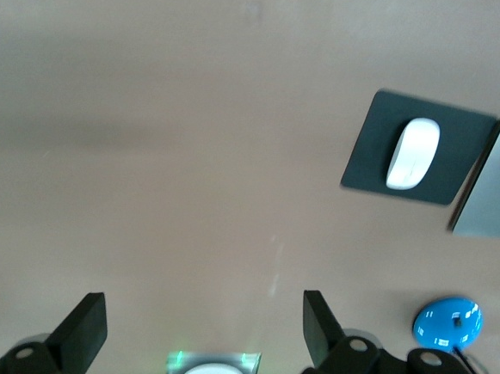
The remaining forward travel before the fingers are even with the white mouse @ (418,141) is 32.9 centimeters.
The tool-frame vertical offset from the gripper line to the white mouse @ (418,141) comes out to 7.8 centimeters up.
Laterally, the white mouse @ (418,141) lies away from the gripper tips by 28.9 centimeters right.
